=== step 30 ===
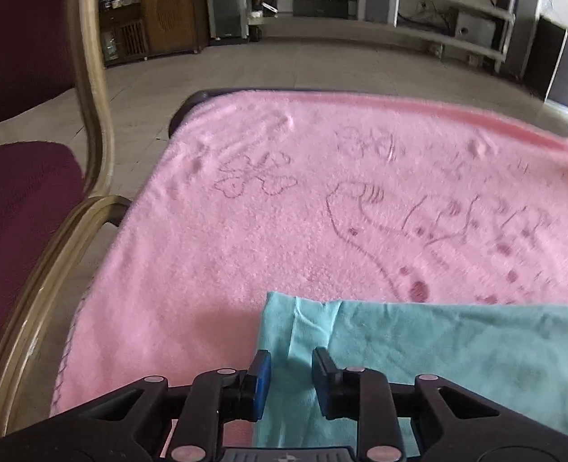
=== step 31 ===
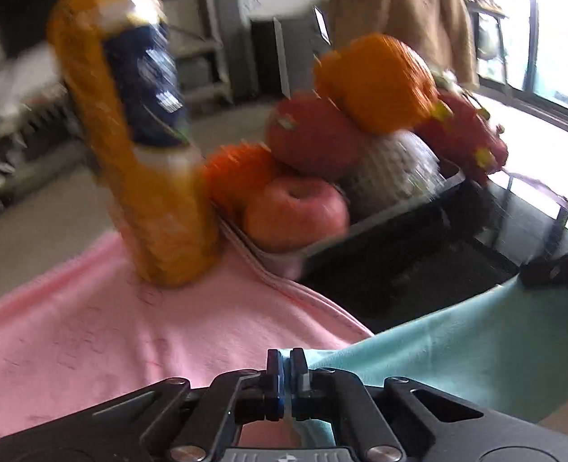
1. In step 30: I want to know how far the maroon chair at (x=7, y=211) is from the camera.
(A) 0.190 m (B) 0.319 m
A
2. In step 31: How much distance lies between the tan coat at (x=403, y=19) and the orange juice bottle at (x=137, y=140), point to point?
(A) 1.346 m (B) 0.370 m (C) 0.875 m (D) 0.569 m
A
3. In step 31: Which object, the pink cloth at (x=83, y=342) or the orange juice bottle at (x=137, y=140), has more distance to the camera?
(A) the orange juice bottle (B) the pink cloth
B
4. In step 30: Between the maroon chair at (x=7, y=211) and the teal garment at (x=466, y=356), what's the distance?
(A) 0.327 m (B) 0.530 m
A
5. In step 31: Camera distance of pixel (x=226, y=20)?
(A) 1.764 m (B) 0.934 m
A
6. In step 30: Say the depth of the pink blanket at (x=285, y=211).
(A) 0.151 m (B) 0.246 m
B
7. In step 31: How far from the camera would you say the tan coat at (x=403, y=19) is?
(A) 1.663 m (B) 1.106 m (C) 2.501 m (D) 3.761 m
B
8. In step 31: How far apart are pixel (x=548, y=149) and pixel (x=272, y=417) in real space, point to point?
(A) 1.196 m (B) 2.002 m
B
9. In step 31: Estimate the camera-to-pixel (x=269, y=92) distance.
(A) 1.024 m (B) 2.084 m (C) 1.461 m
B
